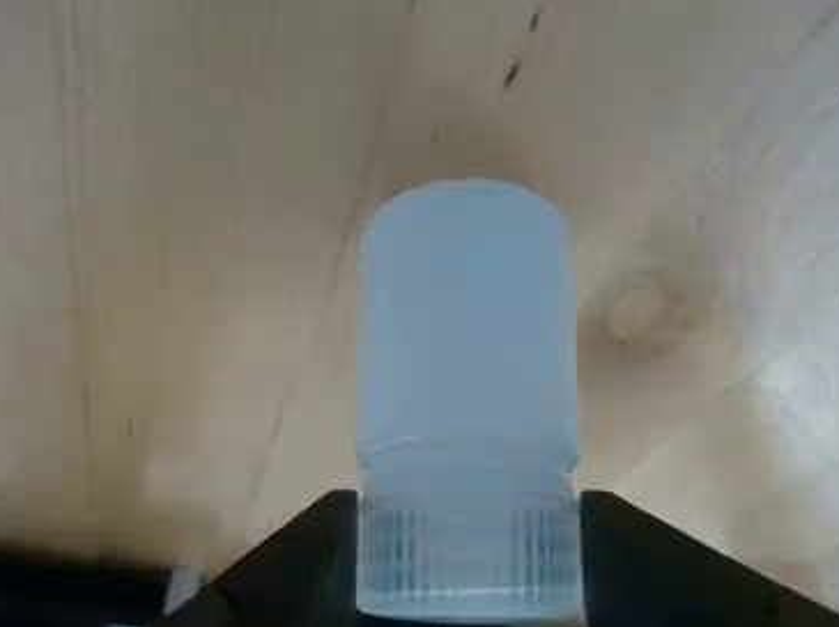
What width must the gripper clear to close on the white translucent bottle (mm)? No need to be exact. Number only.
32
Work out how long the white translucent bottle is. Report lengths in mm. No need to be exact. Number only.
64
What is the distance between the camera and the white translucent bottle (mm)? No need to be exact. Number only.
99
